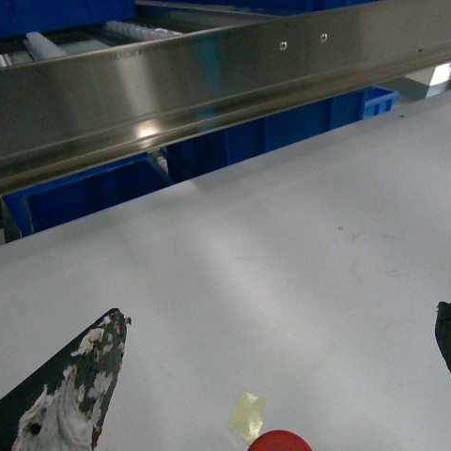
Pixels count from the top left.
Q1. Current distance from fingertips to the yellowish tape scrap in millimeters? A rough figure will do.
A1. 203

